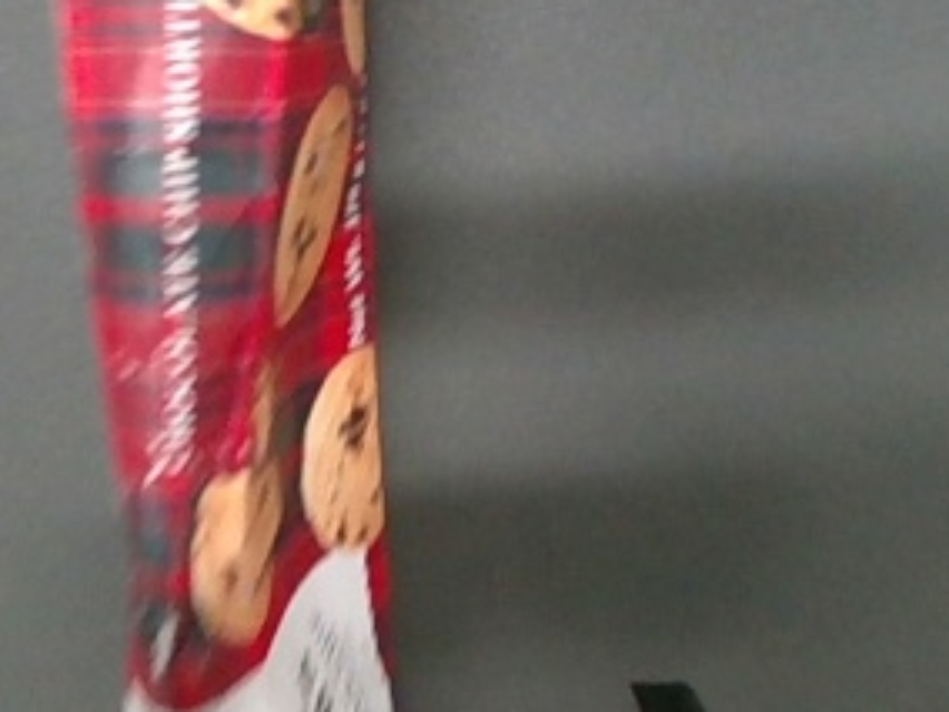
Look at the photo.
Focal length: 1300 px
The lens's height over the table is 289 mm.
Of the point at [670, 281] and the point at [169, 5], the point at [169, 5] is higher.
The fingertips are 138 mm off the table.
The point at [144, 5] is 87 mm above the table.
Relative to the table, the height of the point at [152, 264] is 87 mm.
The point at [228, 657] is 85 mm above the table.
